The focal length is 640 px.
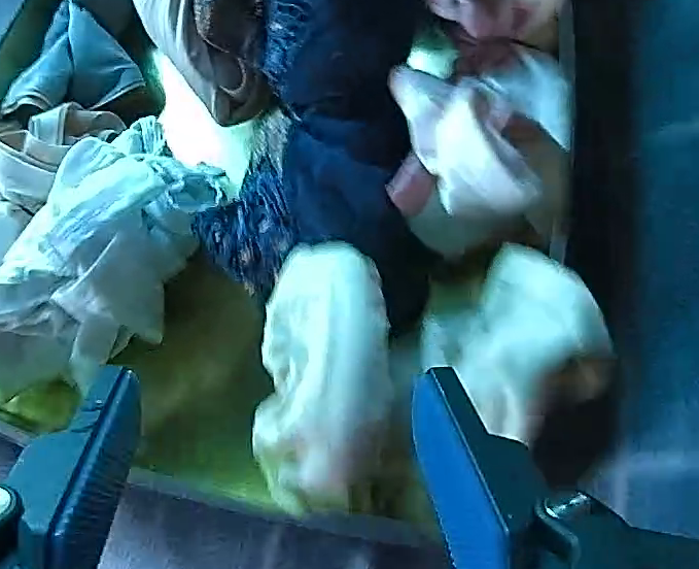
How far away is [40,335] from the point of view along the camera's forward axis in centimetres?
23.1

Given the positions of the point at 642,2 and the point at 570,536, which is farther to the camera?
the point at 642,2

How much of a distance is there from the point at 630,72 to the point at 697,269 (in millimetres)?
78

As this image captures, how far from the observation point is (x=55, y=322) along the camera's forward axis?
0.751 feet

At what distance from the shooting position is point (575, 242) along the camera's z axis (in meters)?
0.196

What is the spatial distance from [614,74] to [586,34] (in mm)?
22

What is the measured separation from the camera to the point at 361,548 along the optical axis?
194mm

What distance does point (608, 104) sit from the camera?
0.206m

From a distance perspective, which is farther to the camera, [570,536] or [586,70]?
[586,70]

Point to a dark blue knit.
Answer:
(342,70)

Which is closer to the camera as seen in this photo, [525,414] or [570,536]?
[570,536]

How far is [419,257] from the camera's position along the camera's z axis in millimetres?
195

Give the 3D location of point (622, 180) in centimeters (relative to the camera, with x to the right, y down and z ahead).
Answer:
(9.2, -3.2, 19.6)

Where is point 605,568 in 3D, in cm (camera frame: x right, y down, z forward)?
(3.3, 3.6, 7.0)

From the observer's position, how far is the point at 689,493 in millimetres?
156

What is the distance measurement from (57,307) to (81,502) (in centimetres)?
16.4

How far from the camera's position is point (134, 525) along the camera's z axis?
0.225 m

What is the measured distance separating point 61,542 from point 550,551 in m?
0.065
